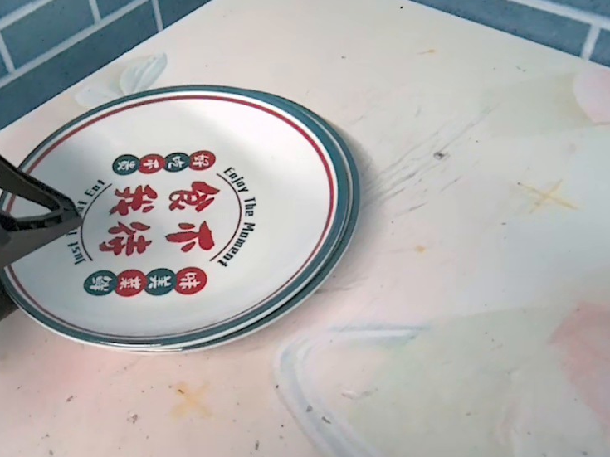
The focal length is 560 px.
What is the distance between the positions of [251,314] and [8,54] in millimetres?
348

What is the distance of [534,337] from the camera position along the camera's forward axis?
0.945 feet

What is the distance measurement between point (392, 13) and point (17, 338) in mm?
367

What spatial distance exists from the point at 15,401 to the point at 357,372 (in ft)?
0.575

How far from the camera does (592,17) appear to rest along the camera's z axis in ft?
1.472

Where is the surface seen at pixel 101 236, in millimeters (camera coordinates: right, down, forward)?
(-121, 5, 319)

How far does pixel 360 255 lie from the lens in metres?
0.324

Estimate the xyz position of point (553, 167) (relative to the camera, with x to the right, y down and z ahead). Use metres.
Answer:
(0.134, -0.029, 0.364)

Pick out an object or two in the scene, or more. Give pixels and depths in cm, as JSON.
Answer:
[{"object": "stacked plates", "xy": [195, 223], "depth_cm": 33.2}]

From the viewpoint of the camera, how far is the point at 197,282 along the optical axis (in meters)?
0.300

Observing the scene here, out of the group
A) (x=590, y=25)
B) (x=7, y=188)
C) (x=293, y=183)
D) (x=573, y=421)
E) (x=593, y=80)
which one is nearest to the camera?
(x=7, y=188)

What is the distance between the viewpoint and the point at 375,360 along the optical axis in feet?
0.916

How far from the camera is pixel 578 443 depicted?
254 mm

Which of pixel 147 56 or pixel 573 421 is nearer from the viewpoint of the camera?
pixel 573 421

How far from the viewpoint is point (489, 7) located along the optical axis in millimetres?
494

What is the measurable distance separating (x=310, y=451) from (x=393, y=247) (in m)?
0.122

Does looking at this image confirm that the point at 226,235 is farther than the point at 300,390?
Yes

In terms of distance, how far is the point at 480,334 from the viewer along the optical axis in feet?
0.948
